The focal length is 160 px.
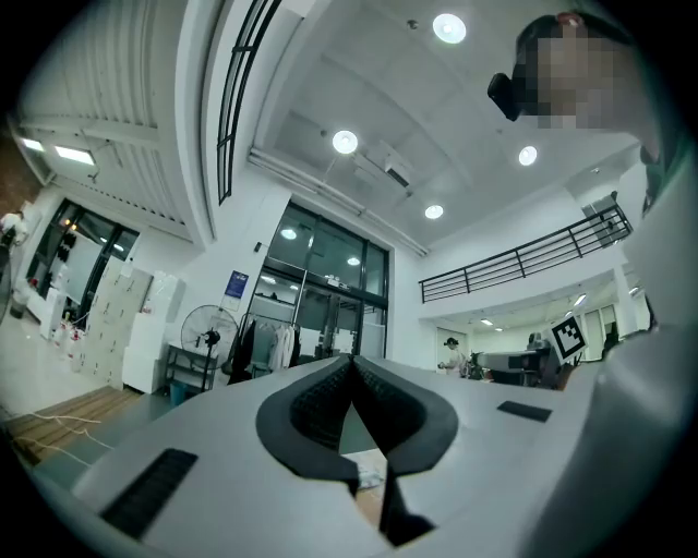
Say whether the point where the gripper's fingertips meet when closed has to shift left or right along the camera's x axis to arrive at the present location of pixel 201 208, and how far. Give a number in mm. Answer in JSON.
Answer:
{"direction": "left", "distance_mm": 2050}

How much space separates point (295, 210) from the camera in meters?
4.269

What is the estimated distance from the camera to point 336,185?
474.2 cm

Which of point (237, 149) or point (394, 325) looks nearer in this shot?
point (237, 149)

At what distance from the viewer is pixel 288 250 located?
385.9cm

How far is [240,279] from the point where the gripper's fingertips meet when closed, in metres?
3.296

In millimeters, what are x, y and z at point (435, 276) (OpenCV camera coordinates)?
(3003, -45, 5323)

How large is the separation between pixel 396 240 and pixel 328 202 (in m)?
2.805

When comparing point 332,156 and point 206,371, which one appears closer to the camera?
point 206,371

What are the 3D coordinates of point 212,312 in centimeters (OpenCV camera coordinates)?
(-182.0, 46.3, 179.8)

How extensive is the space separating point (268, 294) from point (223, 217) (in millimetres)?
1899

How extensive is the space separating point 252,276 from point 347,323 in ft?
8.283

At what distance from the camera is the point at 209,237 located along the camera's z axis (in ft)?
7.888

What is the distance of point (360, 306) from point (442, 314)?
8.898 ft

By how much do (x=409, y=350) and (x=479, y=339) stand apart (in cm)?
529.2

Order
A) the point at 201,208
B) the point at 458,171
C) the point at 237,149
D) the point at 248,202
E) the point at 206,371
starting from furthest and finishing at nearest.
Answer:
the point at 458,171 → the point at 248,202 → the point at 237,149 → the point at 201,208 → the point at 206,371

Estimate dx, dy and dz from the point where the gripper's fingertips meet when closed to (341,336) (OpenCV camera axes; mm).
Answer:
(-185, 1417, 3866)

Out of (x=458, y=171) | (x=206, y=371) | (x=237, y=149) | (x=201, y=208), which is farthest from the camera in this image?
(x=458, y=171)

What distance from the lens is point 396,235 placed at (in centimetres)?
553.5

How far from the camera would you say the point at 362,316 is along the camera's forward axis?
4433 mm

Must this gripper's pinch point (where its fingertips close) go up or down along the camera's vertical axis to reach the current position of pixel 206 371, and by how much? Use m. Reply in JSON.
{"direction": "down", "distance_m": 1.146}

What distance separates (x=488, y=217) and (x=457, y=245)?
1.751 meters

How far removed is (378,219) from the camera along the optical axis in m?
4.843

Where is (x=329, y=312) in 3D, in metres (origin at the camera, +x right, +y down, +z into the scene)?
(-0.469, 0.854, 3.974)

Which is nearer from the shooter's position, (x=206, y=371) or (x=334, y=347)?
(x=206, y=371)

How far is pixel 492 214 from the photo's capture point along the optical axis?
15.548 feet

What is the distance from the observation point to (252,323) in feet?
8.406
